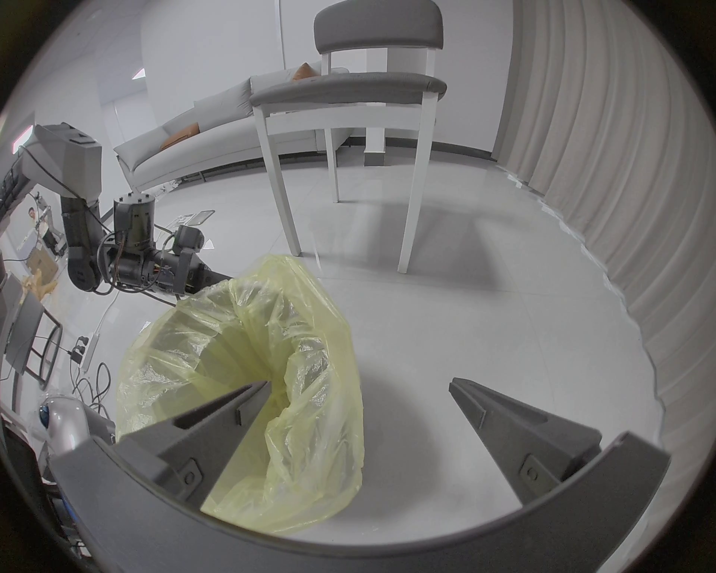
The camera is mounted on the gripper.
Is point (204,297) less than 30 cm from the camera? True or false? True
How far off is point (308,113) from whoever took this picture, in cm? 27.5 cm
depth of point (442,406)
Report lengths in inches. 12.2 in
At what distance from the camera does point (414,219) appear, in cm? 40.8 cm
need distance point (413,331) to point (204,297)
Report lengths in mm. 391 mm
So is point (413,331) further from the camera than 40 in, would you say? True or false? False
